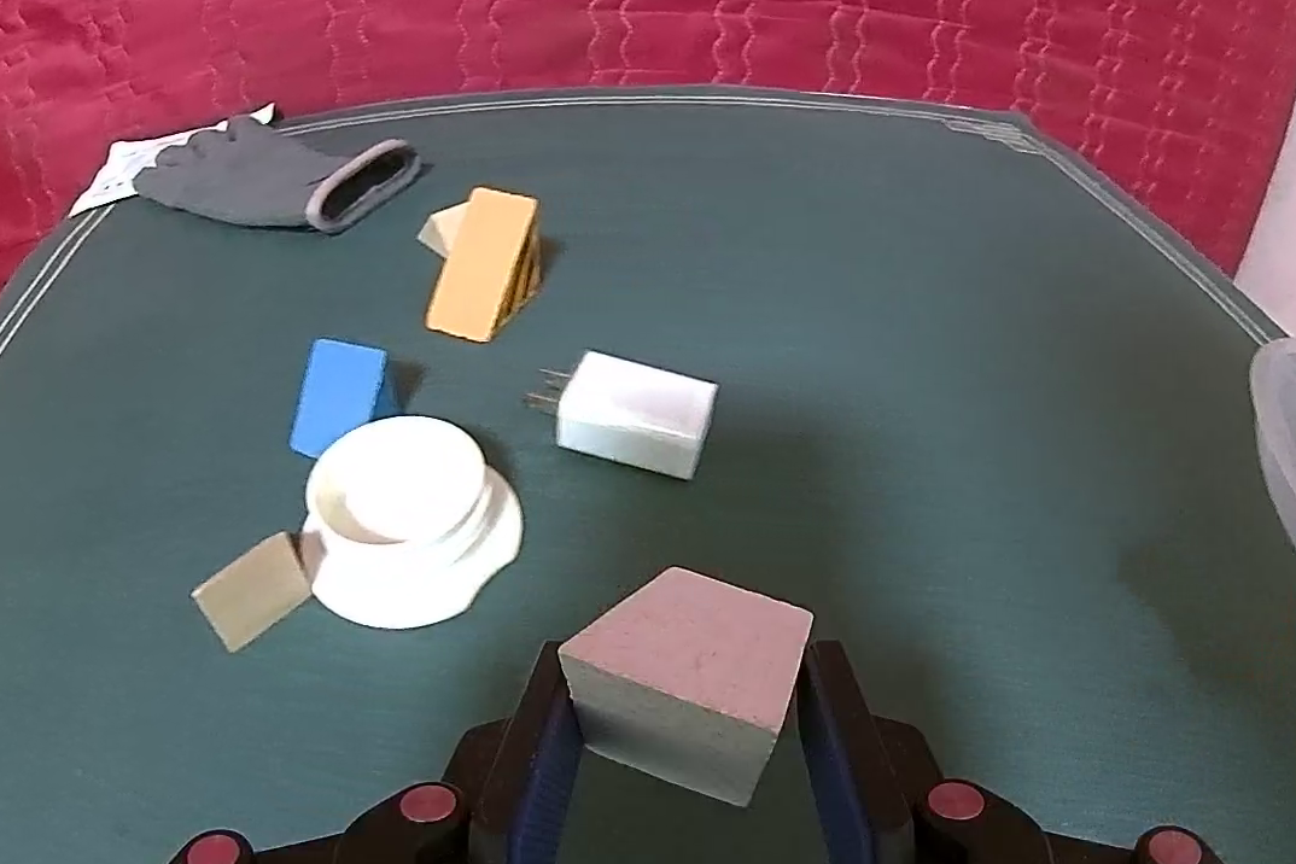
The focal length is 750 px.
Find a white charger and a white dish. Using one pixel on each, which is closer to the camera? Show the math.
White charger: at (635, 413), depth ≈ 21.8 cm
White dish: at (412, 515), depth ≈ 18.3 cm
Compare the depths: 18.3 < 21.8
Closer: white dish
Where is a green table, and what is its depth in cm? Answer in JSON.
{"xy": [937, 368], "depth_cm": 28.7}
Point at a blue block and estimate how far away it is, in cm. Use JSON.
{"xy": [339, 395], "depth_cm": 22.0}
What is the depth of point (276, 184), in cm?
33.3
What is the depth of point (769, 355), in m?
0.281
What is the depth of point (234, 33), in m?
0.401
